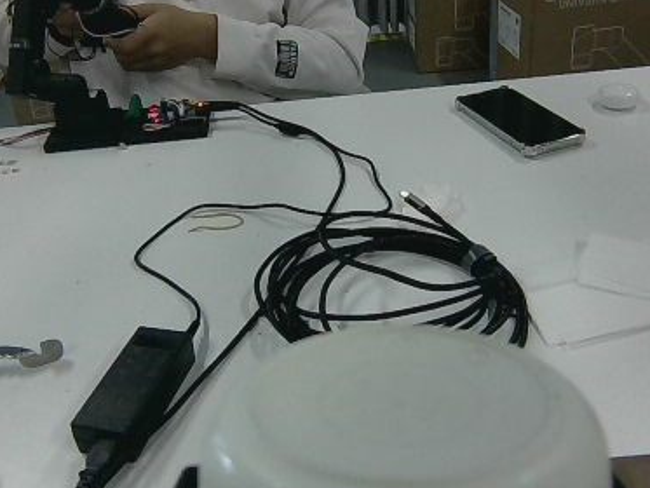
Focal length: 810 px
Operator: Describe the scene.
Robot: A white table holds a bundle of black cable, a black power adapter, a phone and a small circuit board with lit red lights. A person in a white sweatshirt sits at the far side, with cardboard boxes behind them. A large, rounded white object fills the bottom of the view.
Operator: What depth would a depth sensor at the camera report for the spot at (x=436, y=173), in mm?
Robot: 855 millimetres.
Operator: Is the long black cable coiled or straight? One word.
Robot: Coiled
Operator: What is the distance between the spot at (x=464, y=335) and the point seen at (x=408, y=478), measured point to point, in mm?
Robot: 38 millimetres.
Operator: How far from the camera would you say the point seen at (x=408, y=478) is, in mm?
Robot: 107 millimetres.
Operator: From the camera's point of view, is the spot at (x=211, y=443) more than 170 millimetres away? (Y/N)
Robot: N.
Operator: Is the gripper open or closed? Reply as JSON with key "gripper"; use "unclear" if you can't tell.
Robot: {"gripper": "unclear"}
